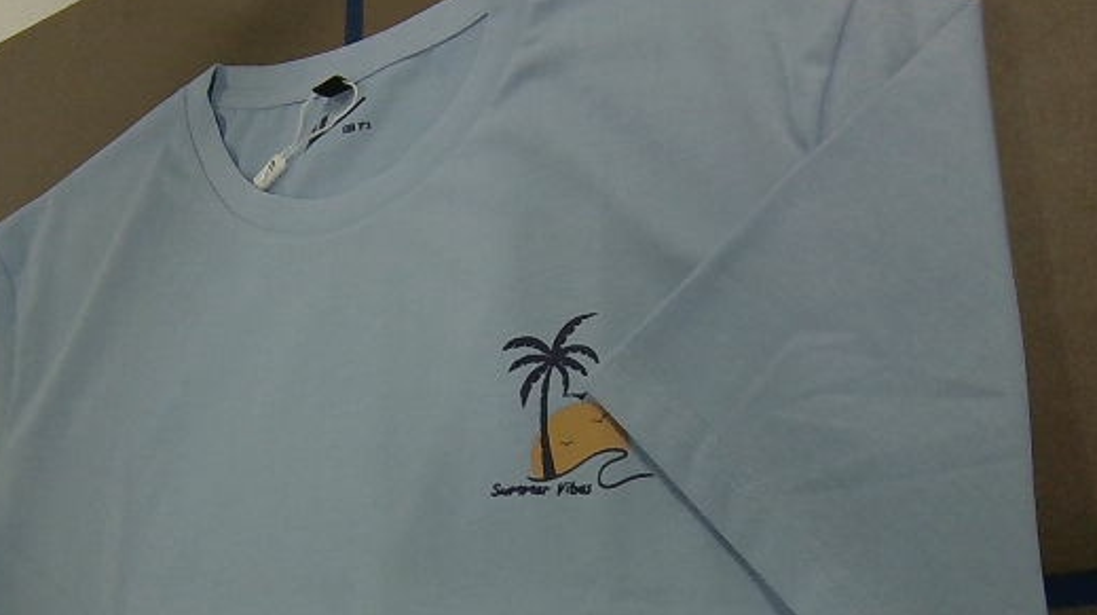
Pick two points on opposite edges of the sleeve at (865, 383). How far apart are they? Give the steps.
Actual size ≈ 12.9 cm
Edges: (613, 414), (1022, 365)
Size in pixels = √((1022 - 613)² + (414 - 365)²) = 412 px
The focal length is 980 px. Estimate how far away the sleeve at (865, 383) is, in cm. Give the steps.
Distance from the camera = focal length · actual size / size in pixels = 980 · 12.9 / 412 = 30.7 cm
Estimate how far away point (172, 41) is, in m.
0.532
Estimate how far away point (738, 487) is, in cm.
32.2
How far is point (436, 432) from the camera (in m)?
0.388
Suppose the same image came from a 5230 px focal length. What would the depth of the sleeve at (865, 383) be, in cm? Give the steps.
Distance from the camera = focal length · actual size / size in pixels = 5230 · 12.9 / 412 = 163.8 cm
